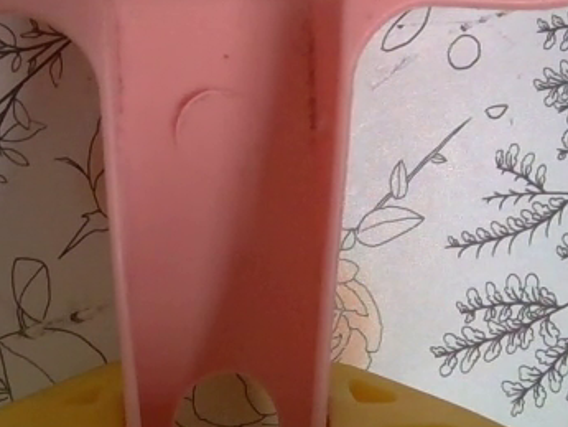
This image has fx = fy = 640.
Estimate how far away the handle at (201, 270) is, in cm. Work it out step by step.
Real size ~ 2.4 cm
Endpoints: (116, 270), (333, 270)
Size in pixels = 333 - 116 = 217 px
Depth = focal length * real size / size in pixels = 640 * 2.4 / 217 = 7.1 cm
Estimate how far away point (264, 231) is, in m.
0.071
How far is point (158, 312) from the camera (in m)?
0.072
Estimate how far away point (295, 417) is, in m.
0.075
